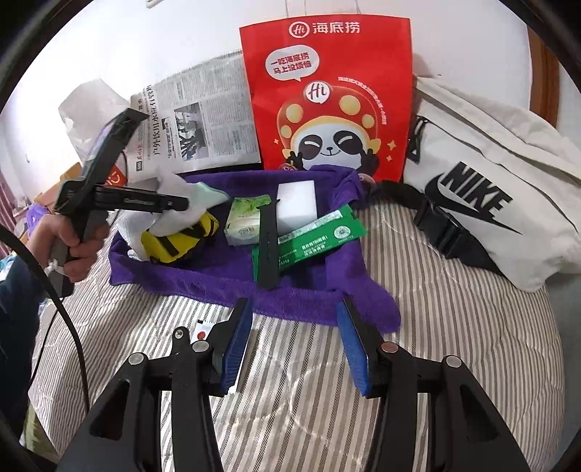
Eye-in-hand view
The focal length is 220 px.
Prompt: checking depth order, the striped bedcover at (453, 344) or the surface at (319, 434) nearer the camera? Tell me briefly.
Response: That would be the surface at (319, 434).

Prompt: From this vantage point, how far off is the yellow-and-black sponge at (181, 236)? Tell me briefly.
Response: Maybe 10.4 inches.

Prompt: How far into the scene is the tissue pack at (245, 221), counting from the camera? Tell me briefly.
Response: Depth: 10.5 inches.

